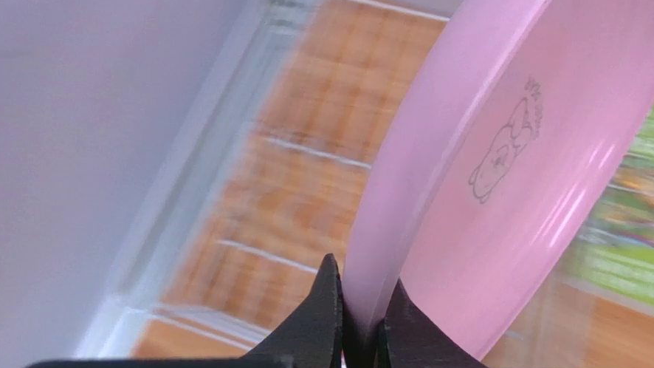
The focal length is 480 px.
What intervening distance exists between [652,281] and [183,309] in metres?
0.41

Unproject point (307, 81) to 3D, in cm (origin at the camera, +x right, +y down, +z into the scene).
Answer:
(-2.0, -10.9, 52.7)

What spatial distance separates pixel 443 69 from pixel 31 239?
15.53 inches

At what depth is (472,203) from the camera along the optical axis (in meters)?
0.16

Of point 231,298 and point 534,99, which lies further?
point 231,298

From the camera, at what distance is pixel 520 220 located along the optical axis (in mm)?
193

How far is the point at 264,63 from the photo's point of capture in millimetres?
545

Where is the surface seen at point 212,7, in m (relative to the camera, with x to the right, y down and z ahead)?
(-0.115, -0.179, 0.507)

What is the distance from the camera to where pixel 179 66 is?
1.588ft

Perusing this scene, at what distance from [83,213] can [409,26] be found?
1.240ft

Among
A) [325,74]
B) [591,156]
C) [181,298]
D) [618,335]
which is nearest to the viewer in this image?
[591,156]

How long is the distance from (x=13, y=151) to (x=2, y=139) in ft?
0.04

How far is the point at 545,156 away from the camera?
0.18 meters

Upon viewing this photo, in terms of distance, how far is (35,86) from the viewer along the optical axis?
1.181ft

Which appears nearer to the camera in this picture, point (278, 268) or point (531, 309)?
point (531, 309)

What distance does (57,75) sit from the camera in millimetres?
374

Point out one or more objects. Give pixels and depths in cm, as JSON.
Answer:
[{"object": "rack", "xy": [220, 249], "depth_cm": 46.3}, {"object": "pink plate", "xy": [519, 160], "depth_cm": 17.0}]

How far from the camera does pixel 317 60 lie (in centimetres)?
53.6
